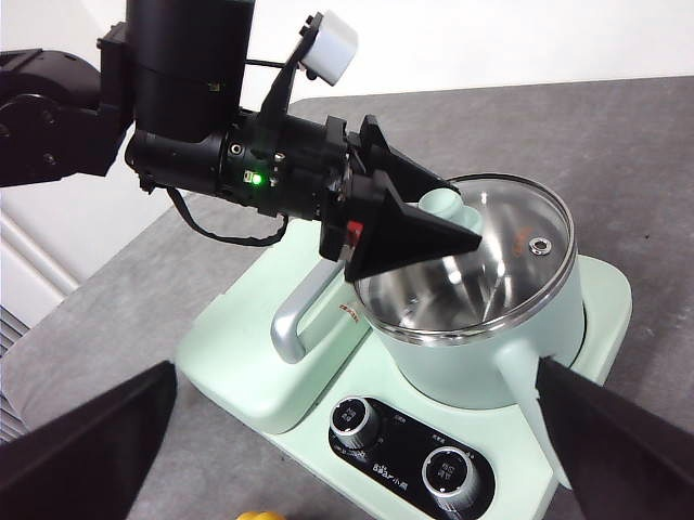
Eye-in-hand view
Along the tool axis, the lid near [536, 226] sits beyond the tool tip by 9 inches.
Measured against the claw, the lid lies right.
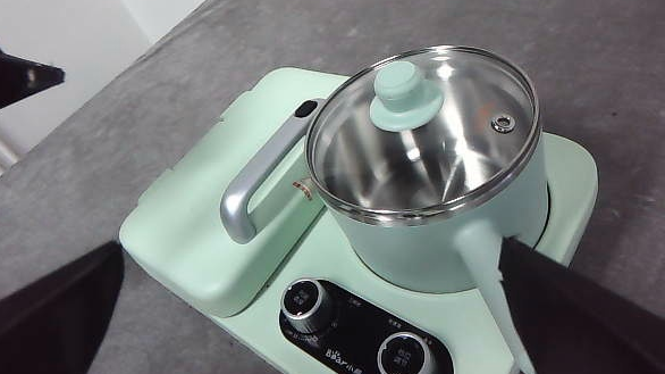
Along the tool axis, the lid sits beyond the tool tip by 8 inches.
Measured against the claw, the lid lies right.
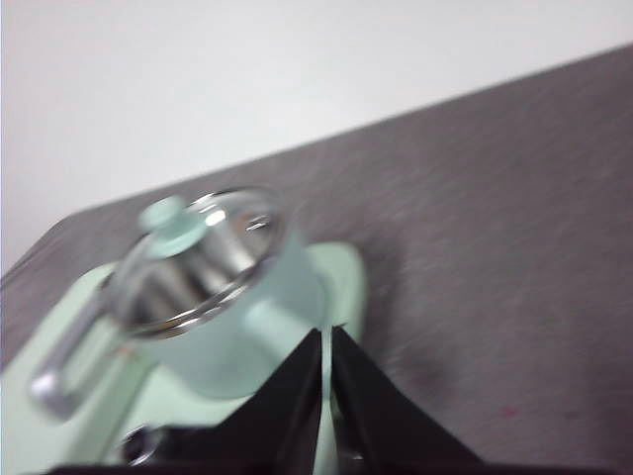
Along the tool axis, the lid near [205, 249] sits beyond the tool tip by 9 inches.
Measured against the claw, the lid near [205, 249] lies left.
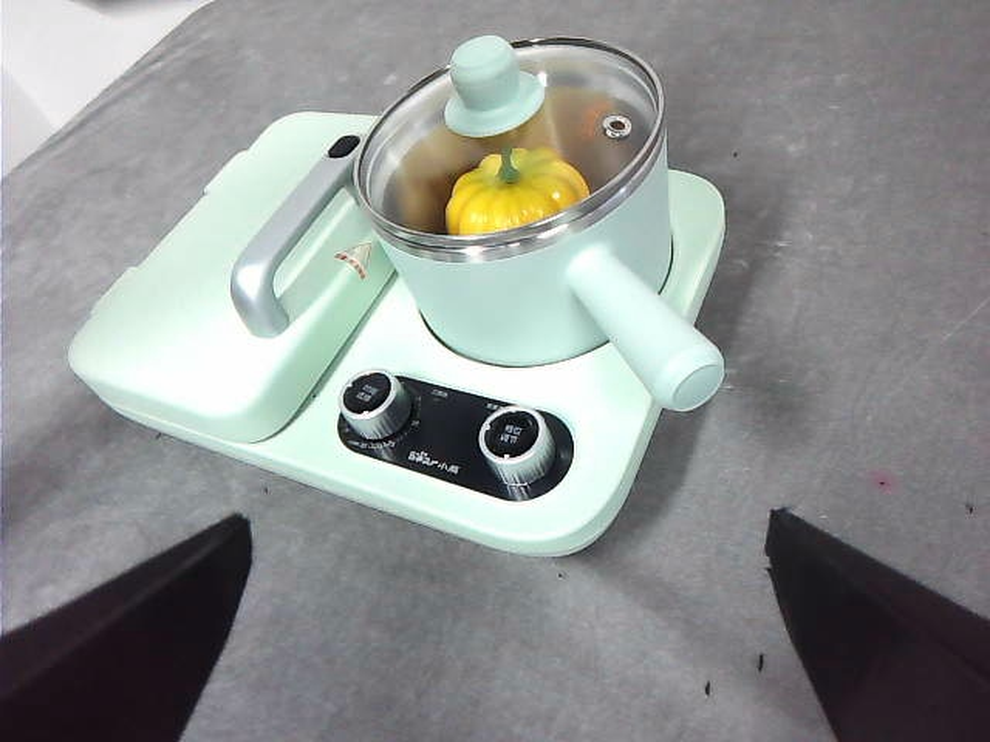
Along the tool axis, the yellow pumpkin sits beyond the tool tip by 11 inches.
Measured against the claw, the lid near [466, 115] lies left.
